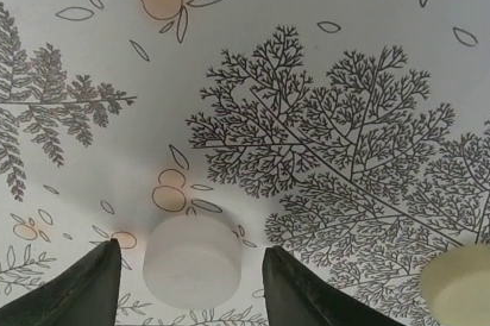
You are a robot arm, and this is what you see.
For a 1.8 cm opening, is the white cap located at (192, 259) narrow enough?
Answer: no
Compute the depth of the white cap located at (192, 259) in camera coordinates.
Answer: approx. 13.5 cm
